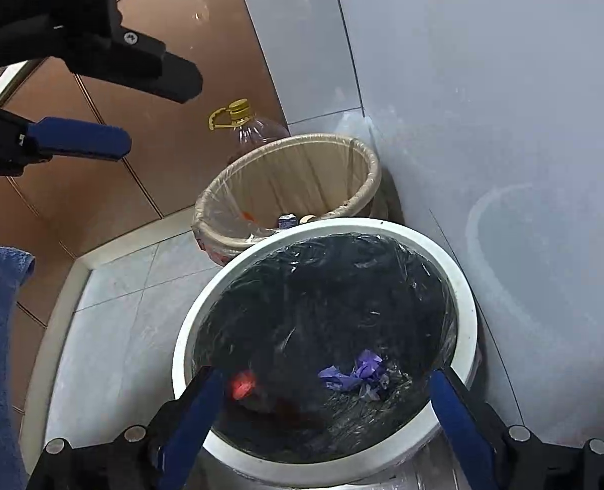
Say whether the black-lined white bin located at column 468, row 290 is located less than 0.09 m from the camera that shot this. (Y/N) N
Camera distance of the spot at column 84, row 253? about 0.935 m
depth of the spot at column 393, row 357 about 0.347 m
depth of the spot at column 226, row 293 about 0.301 m
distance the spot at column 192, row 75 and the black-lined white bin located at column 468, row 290 about 0.215 m
